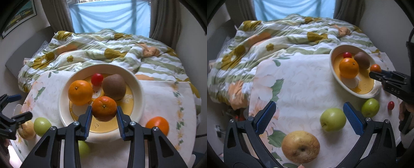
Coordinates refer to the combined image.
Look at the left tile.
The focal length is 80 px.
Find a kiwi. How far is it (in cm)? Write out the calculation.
Location: (114, 86)
Edge pixels: (110, 75), (119, 100)
Apparent size = √((119 − 110)² + (100 − 75)²) = 27 px
Actual size ≈ 5.8 cm
Depth = focal length × actual size ÷ apparent size = 80 × 5.8 ÷ 27 = 17.2 cm
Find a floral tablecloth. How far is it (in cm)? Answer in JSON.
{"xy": [161, 98], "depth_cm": 17.6}
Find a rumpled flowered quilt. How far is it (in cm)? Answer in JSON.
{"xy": [103, 51], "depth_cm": 57.4}
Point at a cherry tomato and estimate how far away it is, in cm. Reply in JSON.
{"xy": [97, 79], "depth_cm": 20.2}
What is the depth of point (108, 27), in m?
1.03
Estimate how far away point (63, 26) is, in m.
0.94
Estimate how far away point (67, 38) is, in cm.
72.4
